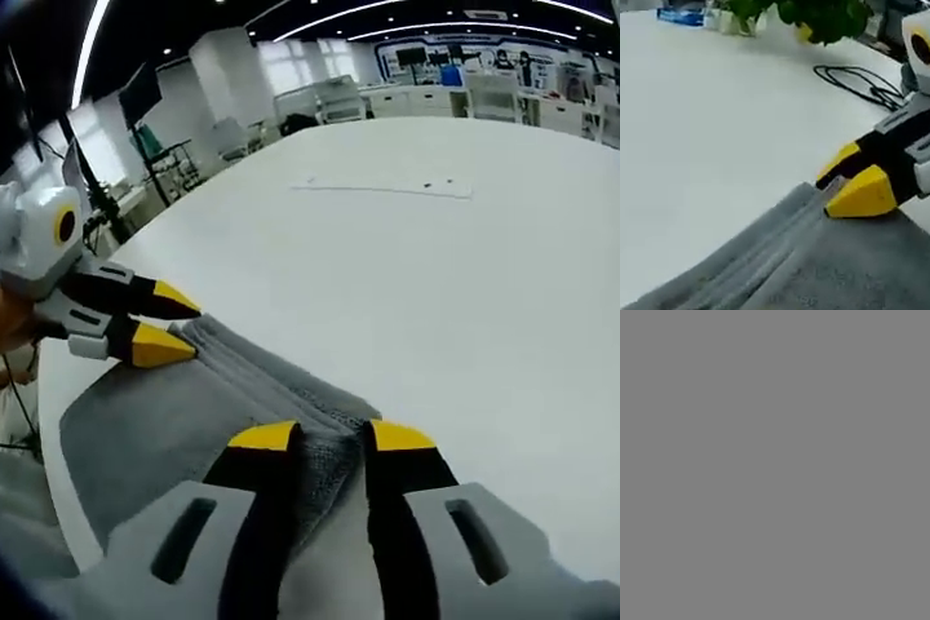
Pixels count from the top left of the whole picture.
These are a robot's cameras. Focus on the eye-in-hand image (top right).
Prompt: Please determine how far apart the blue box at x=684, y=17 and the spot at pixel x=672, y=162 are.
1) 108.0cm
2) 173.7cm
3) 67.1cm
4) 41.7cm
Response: 3

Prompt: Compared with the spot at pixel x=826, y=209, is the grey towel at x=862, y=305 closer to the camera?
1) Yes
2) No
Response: 1

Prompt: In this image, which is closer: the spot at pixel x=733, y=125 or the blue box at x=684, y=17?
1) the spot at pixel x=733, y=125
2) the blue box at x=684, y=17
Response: 1

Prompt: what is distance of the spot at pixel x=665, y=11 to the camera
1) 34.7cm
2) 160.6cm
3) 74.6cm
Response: 3

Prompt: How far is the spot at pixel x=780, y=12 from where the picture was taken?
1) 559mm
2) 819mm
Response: 1

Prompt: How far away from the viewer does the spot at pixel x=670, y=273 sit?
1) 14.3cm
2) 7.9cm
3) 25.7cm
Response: 1

